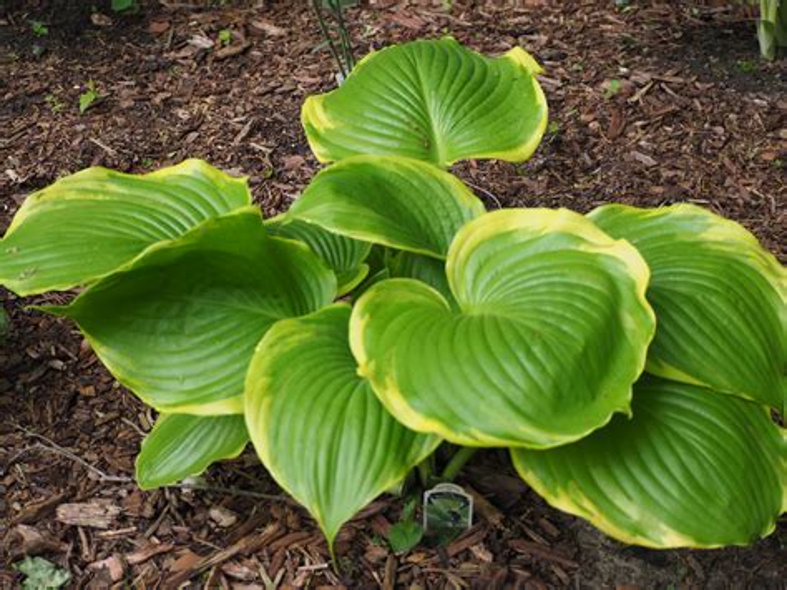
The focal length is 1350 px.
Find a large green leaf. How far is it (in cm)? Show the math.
Location: (510, 333)
Endpoints: (361, 373), (643, 296)
Apparent span = √((643 - 361)² + (373 - 296)²) = 292 px
True span ≈ 23.0 cm
Distance = focal length · true span / apparent span = 1350 · 23.0 / 292 = 106.3 cm
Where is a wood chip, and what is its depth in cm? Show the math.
Location: (88, 514)
Endpoints: (55, 514), (118, 514)
Apparent span = 118 - 55 = 63 px
True span ≈ 6.1 cm
Distance = focal length · true span / apparent span = 1350 · 6.1 / 63 = 130.7 cm
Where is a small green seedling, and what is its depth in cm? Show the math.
Location: (405, 531)
Endpoints: (399, 552), (414, 499)
Apparent span = √((414 - 399)² + (552 - 499)²) = 55 px
True span ≈ 5.2 cm
Distance = focal length · true span / apparent span = 1350 · 5.2 / 55 = 127.6 cm
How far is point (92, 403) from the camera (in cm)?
141.6
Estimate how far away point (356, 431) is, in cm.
107.9
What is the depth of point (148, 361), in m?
1.162
